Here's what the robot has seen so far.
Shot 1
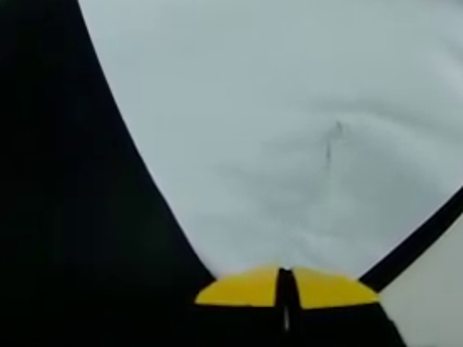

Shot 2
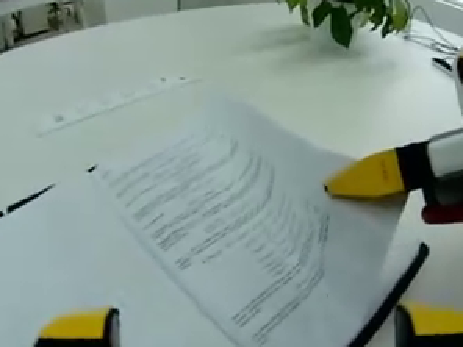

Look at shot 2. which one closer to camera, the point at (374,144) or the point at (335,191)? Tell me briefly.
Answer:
It's the point at (335,191).
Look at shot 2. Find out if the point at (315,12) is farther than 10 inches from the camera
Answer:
Yes
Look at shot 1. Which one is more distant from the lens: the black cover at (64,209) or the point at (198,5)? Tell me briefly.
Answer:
My answer is the point at (198,5).
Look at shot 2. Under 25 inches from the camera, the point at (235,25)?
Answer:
No
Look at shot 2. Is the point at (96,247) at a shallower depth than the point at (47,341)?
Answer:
No
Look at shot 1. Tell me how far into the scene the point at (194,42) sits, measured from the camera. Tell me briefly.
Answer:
I'd say 7.5 inches.
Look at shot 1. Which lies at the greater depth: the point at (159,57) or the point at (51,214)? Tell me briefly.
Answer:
Looks like the point at (159,57).
